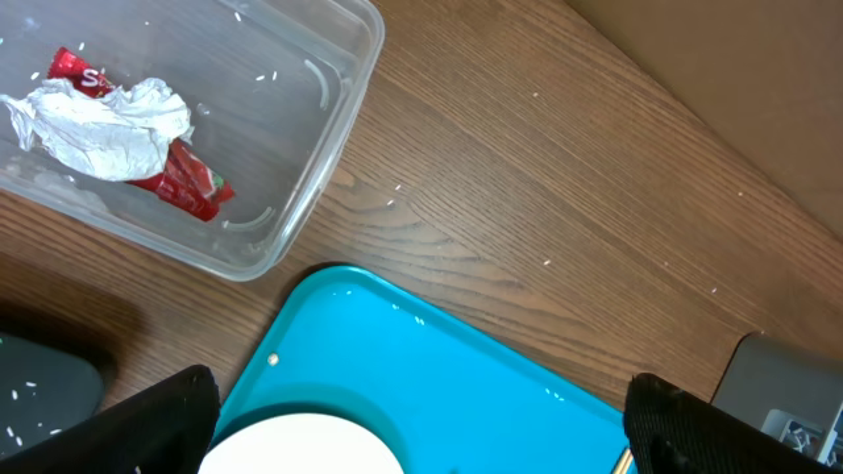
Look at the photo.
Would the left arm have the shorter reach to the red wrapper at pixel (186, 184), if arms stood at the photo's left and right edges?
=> Yes
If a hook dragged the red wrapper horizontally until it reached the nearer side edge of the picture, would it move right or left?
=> Left
